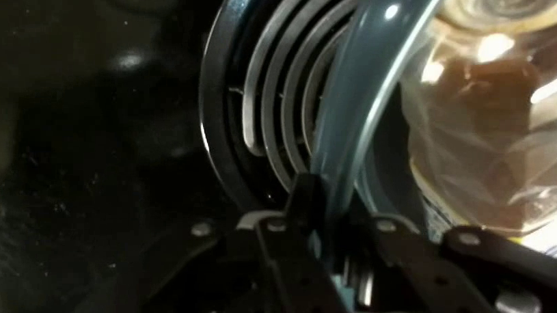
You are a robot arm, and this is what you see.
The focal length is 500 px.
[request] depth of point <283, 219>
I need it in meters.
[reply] 0.135 m
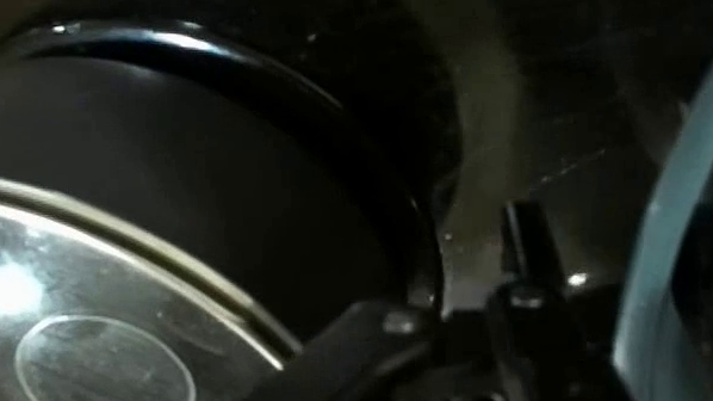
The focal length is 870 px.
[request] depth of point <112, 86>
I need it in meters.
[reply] 0.234 m
